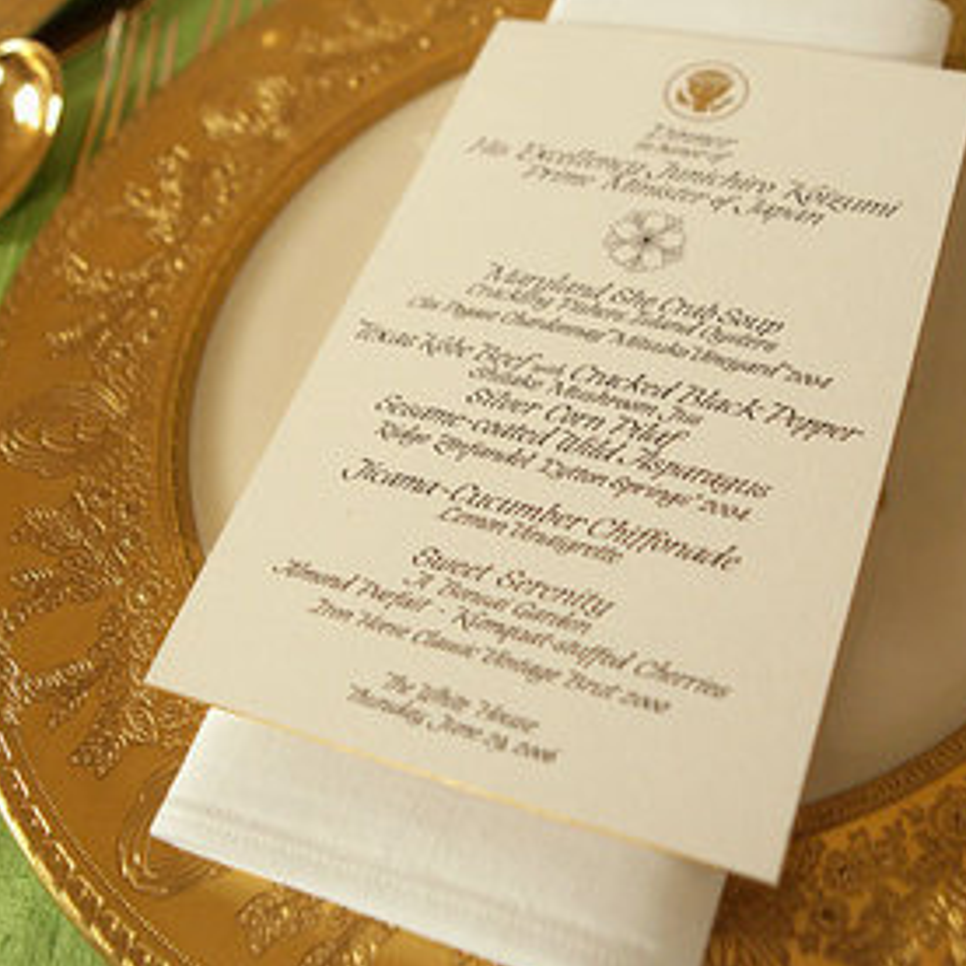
Q: Is the camera more than 40 cm away from the menu card at (600, 435)? (Y/N)
A: N
Q: Who's closer to the camera, the spot at (635, 673) or the spot at (796, 159)?
A: spot at (635, 673)
Q: Say the depth of the spot at (614, 365). (in cm)
A: 27.7
Q: So how far is the spot at (635, 673) from the menu card at (600, 435), in cm?
A: 4.4
Q: how far is the spot at (796, 159) from the spot at (631, 841) in real life
(in cm)
A: 13.2
Q: What depth does the camera see the spot at (631, 841) at, in cm?
A: 24.3
